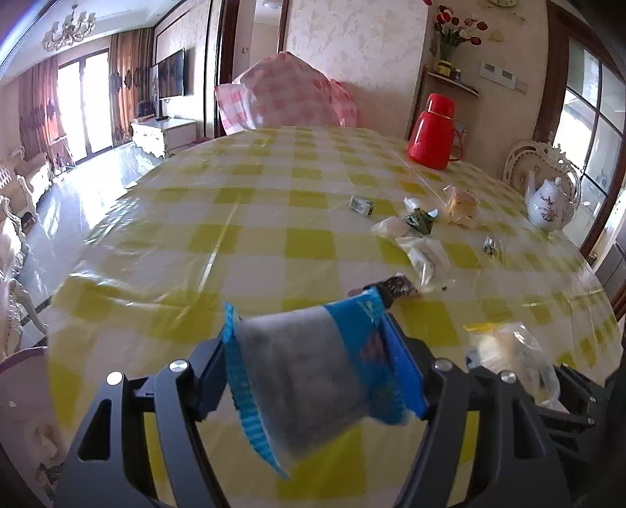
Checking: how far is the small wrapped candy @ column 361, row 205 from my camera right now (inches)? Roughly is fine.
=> 14 inches
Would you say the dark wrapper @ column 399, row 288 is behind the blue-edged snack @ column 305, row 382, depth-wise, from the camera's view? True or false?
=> true
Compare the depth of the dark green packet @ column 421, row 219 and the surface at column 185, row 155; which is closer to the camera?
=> the dark green packet @ column 421, row 219
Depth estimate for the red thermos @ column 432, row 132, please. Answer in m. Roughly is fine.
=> 0.58 meters
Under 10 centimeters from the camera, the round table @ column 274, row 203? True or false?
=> false
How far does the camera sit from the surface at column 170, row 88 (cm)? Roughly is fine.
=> 248 centimeters
